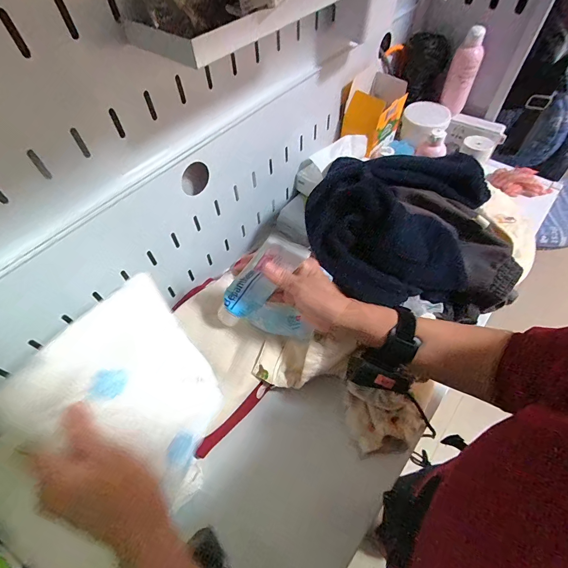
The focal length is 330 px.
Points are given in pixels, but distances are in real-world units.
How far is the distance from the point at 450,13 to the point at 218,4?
64.4cm

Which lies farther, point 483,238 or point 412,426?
point 483,238

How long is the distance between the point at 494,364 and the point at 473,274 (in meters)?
0.161

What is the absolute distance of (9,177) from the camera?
1.105 feet

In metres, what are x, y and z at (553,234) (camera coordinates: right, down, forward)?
(0.848, -0.155, 1.046)

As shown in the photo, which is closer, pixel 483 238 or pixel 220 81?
pixel 220 81

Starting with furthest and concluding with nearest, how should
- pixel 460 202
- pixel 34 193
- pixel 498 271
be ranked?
pixel 460 202
pixel 498 271
pixel 34 193

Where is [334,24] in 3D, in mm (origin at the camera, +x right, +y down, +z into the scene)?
(71, -363, 463)

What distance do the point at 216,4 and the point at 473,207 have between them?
0.459m

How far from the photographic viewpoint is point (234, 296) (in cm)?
44.9

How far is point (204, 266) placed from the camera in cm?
54.4

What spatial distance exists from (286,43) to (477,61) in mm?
417

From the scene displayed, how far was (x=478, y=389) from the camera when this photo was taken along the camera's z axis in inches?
14.34

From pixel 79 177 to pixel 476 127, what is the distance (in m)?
0.735

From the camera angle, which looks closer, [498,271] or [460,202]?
[498,271]

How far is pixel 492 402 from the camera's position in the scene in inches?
14.18

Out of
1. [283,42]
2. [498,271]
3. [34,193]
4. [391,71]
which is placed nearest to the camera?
[34,193]

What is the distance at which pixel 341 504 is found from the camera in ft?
1.600

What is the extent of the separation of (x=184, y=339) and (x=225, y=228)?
23.8 centimetres

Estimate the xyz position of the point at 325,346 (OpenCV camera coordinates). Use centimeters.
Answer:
(5.4, 8.2, 43.4)

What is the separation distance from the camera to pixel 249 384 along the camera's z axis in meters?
0.451

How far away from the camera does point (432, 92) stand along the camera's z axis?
68.3 centimetres

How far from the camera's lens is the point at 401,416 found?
42.7 cm
